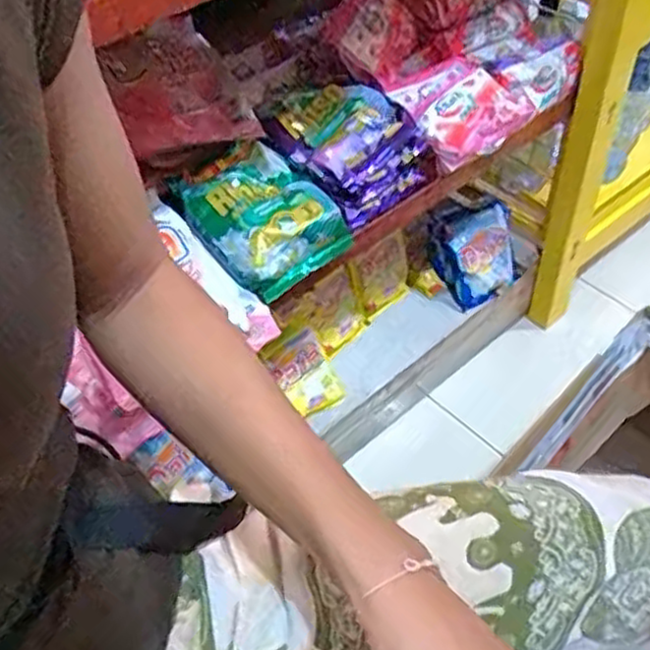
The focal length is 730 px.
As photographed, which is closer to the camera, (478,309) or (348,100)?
(348,100)

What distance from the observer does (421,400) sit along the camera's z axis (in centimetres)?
124.5

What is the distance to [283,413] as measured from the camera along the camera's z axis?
1.191 feet

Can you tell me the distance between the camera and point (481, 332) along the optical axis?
4.040 ft

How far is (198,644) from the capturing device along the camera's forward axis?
40.9 cm

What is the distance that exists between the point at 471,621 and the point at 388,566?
4.3 centimetres

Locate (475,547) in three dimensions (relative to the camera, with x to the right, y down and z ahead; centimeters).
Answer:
(9.7, 14.3, 47.3)

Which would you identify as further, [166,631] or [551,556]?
[551,556]

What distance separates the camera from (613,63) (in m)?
0.96

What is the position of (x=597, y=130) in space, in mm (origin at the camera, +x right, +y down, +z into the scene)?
(387, -277, 1042)

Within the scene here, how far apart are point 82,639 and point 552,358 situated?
4.597 feet

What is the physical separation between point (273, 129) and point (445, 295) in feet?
1.70

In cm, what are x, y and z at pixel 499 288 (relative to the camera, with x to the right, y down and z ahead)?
(28.9, -6.1, 122.0)

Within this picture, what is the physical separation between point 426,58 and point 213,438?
0.75 metres

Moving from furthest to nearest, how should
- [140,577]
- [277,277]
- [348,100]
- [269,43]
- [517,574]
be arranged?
[269,43] > [348,100] > [277,277] > [517,574] > [140,577]

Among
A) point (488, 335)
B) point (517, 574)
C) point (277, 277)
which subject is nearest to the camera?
point (517, 574)

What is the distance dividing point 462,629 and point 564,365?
4.502ft

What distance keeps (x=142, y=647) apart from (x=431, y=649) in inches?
6.30

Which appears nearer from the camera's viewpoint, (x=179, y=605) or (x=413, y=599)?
(x=413, y=599)

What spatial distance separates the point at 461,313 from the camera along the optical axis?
124.5 centimetres

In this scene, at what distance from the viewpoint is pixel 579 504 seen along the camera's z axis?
1.650 feet

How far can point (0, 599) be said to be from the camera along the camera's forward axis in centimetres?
28.7

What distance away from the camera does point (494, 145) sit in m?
0.92
